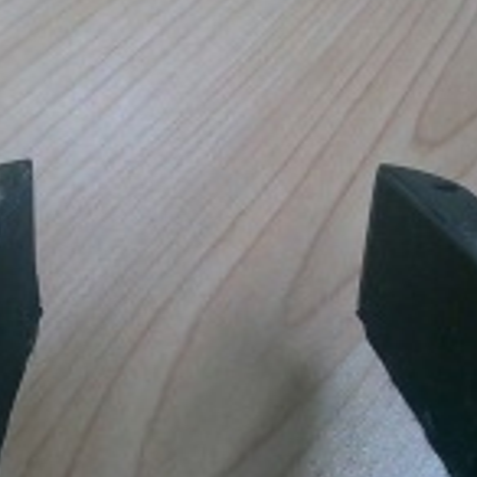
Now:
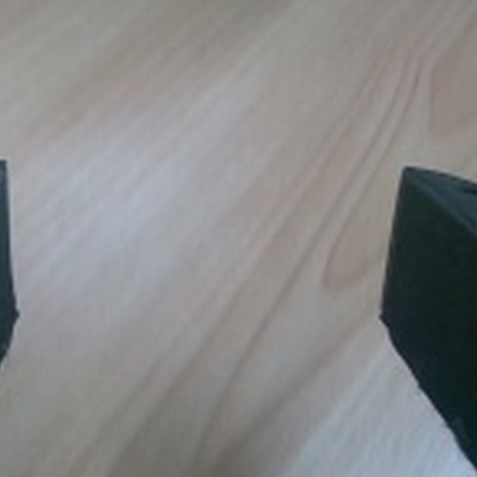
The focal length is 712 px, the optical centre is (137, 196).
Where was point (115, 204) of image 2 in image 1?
[188, 58]
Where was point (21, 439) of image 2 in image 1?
[96, 285]
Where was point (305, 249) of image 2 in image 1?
[391, 110]
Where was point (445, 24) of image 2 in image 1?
out of view
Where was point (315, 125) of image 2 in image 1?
out of view
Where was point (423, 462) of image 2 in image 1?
out of view
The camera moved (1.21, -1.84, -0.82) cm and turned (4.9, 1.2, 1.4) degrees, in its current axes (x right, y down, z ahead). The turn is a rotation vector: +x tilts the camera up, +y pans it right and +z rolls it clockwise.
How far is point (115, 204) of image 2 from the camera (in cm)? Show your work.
Match in image 1: (188, 58)
Lens distortion: small
Without the rotation = (188, 58) rotated by (-4.9, -1.2, -1.4) degrees = (170, 119)
Parallax in y = 119 - 204 = -85 px
Pixels from centre = 119 - 196 = -77 px
Depth = (focal length · move down - pixels from centre · move ahead) / parallax = (712 · (-1.84) - (-77) · (-0.82)) / (-85) = (-1310.08 - 63.14) / (-85) = -1373.22 / (-85) = 16.2 cm
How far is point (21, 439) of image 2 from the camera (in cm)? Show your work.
Match in image 1: (96, 285)
Lens distortion: small
Without the rotation = (96, 285) rotated by (-4.9, -1.2, -1.4) degrees = (83, 349)
Parallax in y = 349 - 439 = -90 px
Pixels from centre = 349 - 196 = 153 px
Depth = (focal length · move down - pixels from centre · move ahead) / parallax = (712 · (-1.84) - 153 · (-0.82)) / (-90) = (-1310.08 - (-125.46)) / (-90) = -1184.62 / (-90) = 13.2 cm
